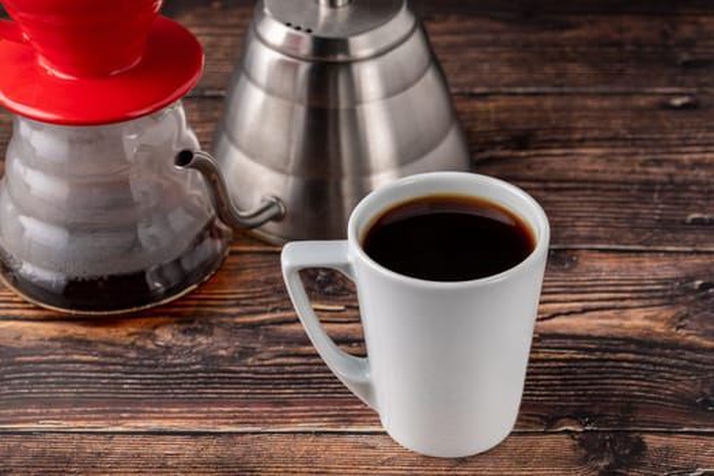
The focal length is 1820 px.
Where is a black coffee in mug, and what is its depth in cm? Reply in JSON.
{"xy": [449, 238], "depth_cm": 82.3}
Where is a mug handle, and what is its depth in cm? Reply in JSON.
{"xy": [309, 318], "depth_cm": 84.0}
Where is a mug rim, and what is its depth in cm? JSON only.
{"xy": [407, 182], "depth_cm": 83.2}
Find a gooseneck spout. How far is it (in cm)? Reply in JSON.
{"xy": [223, 196], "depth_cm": 94.4}
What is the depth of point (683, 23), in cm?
120.1
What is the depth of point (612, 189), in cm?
103.4
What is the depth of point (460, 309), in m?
0.782
